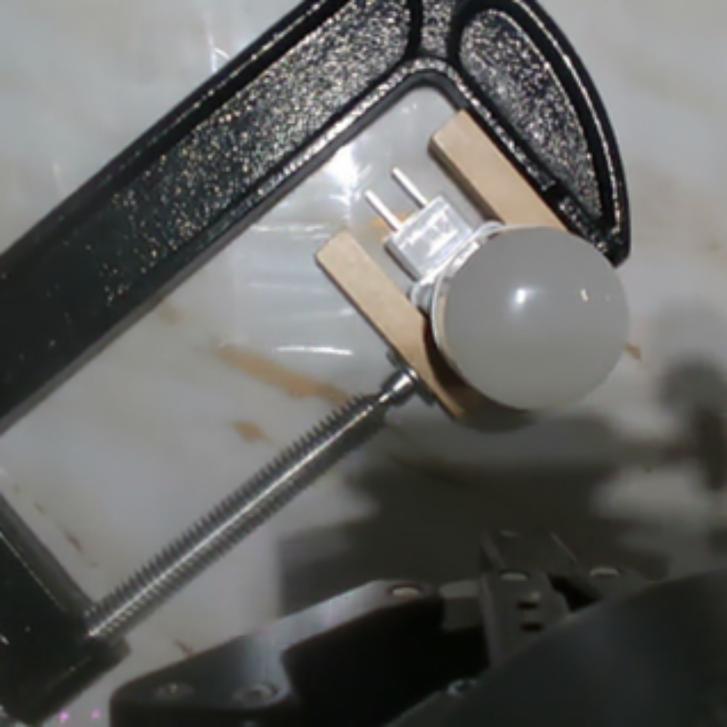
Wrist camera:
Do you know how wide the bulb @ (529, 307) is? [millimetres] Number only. 47
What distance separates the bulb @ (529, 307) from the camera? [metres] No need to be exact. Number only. 0.26
